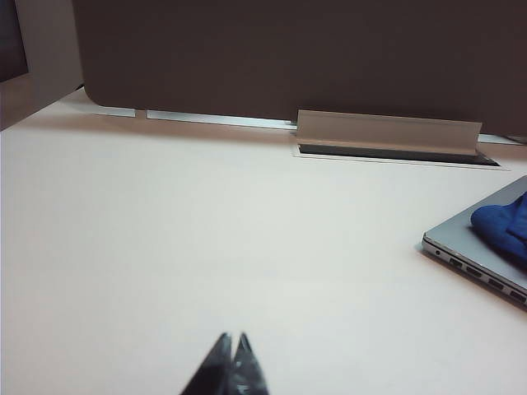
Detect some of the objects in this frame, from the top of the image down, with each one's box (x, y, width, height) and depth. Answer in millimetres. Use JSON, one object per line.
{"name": "silver laptop", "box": [422, 176, 105, 129], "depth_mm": 414}
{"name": "blue cloth", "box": [471, 192, 56, 72], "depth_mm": 410}

